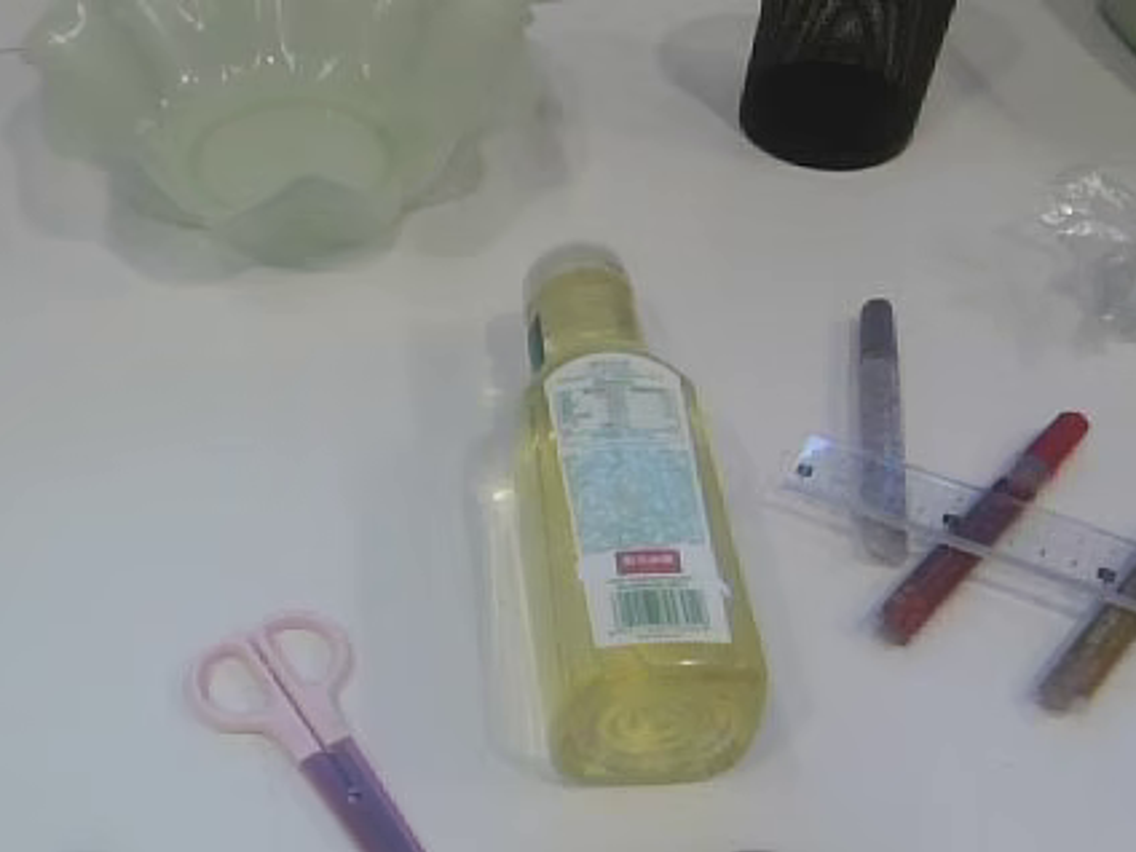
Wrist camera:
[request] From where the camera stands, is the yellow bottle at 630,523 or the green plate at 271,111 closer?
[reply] The yellow bottle
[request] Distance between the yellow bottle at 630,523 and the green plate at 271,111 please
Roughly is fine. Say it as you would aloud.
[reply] Thirty-five centimetres
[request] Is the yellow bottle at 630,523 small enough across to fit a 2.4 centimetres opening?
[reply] No
